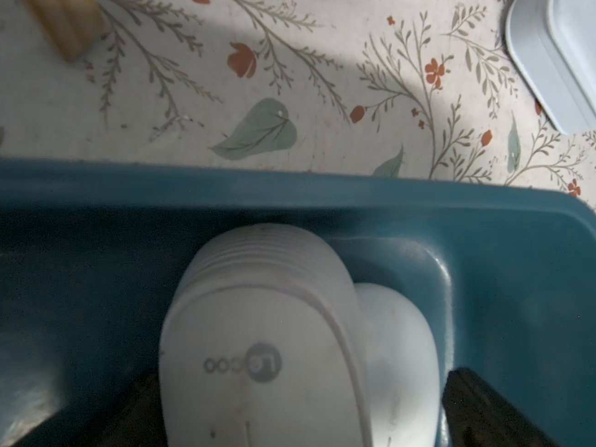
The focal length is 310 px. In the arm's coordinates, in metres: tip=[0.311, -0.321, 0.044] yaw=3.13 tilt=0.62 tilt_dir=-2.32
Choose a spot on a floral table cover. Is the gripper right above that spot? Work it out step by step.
Floral table cover: at (283, 52)
Going straight down, the gripper lands at: (270, 345)
Error right in the image ≈ 0.005 m
Error up in the image ≈ 0.108 m
Image right, in the arm's axes = (cos(yaw), sin(yaw)) = (cos(3.13), sin(3.13)) = (-1.000, 0.012)
Image up, in the arm's axes = (-sin(yaw), cos(yaw)) = (-0.012, -1.000)
Move = error right × image right + error up × image up = 0.005 × (-1.000, 0.012) + 0.108 × (-0.012, -1.000) = (-0.006, -0.108) m
New position = tip + move = (0.311, -0.321) + (-0.006, -0.108) = (0.305, -0.429) m
Distance to move = √((-0.006)² + (-0.108)²) = 0.108 m
Lined up (within 0.02 m)? 0.108 ≥ 0.02, so no
